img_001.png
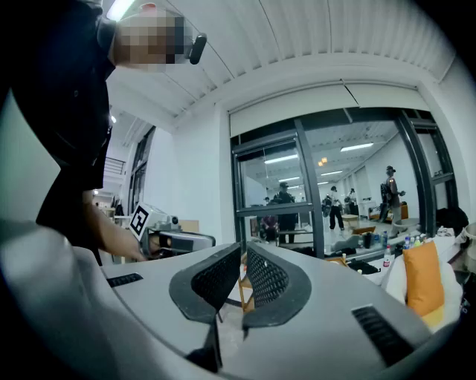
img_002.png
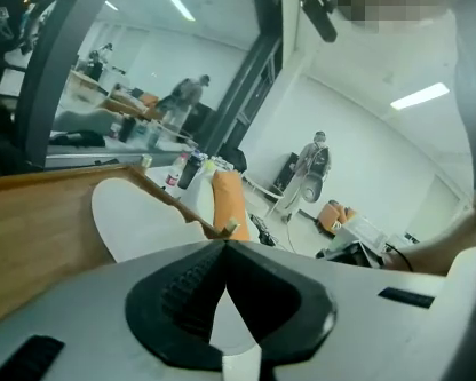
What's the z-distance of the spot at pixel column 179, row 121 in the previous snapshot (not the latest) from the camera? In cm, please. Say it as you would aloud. one hundred seventy-five centimetres
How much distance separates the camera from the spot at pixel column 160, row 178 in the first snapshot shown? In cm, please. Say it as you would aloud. one hundred eighty-four centimetres
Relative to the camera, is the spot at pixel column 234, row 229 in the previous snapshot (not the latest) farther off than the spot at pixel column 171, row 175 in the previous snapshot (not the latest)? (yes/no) no
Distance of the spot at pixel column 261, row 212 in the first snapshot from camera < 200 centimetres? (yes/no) yes
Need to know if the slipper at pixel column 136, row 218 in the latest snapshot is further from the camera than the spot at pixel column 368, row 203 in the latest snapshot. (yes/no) no
